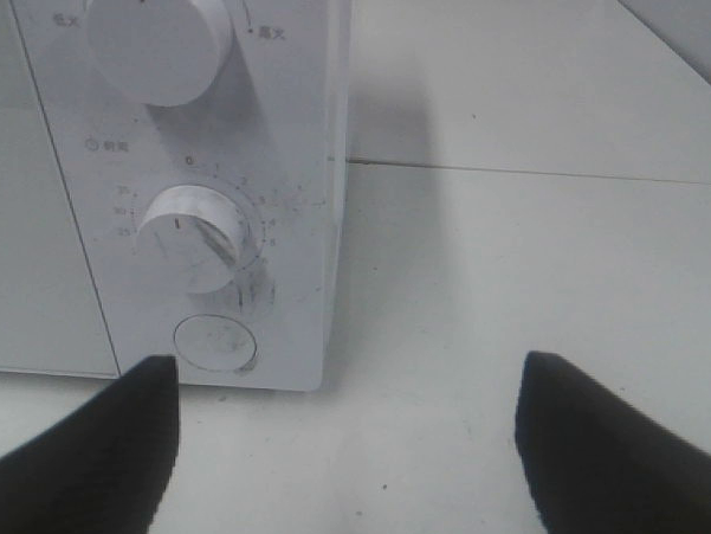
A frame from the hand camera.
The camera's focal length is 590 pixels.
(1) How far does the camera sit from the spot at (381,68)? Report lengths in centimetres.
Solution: 64.1 cm
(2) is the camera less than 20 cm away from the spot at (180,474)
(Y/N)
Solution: N
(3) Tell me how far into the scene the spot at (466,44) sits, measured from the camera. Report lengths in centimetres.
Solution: 71.7 cm
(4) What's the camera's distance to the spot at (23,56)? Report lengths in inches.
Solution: 7.1 in
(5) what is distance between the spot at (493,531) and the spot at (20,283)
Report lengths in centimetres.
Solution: 21.9 cm
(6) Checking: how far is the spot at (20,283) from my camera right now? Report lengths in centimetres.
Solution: 24.2 cm
